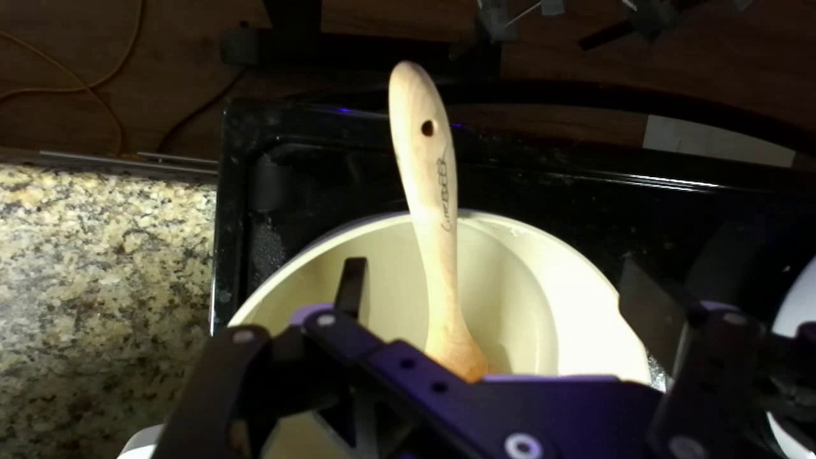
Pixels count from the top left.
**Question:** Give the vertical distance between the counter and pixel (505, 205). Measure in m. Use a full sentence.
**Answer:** Relative to the counter, the height of pixel (505, 205) is 0.059 meters.

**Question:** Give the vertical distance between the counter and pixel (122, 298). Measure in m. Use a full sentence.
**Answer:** Measured up from the counter, pixel (122, 298) is at 0.000 meters.

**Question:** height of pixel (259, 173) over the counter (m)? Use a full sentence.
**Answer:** Relative to the counter, the height of pixel (259, 173) is 0.058 meters.

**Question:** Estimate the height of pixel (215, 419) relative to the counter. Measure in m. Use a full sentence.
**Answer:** Measured up from the counter, pixel (215, 419) is at 0.304 meters.

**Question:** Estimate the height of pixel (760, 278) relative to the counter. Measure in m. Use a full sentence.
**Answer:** Measured up from the counter, pixel (760, 278) is at 0.070 meters.

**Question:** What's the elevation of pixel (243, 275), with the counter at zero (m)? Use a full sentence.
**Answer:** Relative to the counter, the height of pixel (243, 275) is 0.061 meters.

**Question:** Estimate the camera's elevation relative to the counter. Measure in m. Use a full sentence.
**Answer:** The lens's height over the counter is 0.388 meters.

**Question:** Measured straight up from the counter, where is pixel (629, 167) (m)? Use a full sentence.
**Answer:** Relative to the counter, the height of pixel (629, 167) is 0.069 meters.

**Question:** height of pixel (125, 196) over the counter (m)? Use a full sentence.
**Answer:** Measured up from the counter, pixel (125, 196) is at 0.000 meters.

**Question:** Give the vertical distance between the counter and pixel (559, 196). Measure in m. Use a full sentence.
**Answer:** Pixel (559, 196) is 0.064 meters above the counter.

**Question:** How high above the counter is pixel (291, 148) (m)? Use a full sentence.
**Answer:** Measured up from the counter, pixel (291, 148) is at 0.059 meters.

